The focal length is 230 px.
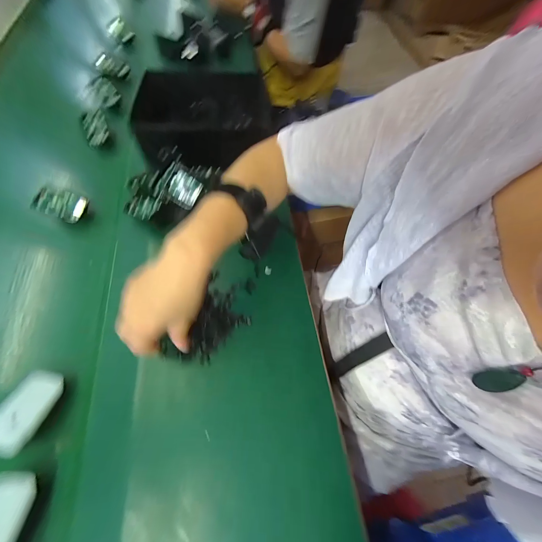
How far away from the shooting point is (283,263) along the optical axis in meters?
0.456

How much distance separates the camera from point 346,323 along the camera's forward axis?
0.379 m

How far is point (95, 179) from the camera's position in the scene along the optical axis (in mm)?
1381

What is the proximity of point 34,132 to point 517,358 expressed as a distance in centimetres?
185.2

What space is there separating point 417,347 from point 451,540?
1.214 feet

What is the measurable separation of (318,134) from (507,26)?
2606 millimetres

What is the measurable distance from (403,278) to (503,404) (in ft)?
0.377

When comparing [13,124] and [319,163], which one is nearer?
[319,163]

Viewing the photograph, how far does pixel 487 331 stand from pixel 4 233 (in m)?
2.029

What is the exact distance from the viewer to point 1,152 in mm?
1170

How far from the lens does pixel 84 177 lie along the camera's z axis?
136.0 centimetres

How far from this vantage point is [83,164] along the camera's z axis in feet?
4.338

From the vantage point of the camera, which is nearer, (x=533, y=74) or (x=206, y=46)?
(x=533, y=74)

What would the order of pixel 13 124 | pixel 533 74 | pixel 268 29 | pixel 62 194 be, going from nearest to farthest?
pixel 533 74 → pixel 62 194 → pixel 268 29 → pixel 13 124

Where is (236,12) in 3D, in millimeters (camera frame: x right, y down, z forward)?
(-105, -787, 708)

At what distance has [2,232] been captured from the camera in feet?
4.273

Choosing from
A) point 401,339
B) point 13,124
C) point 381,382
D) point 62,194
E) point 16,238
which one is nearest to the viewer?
point 401,339

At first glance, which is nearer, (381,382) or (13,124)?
(381,382)

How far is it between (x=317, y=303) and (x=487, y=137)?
1.176 feet

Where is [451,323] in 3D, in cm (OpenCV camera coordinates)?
(14.9, 4.4, 19.2)

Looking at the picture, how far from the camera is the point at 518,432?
168 mm

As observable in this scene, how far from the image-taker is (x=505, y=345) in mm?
164

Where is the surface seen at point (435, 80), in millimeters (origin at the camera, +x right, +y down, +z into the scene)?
(118, -137, 167)
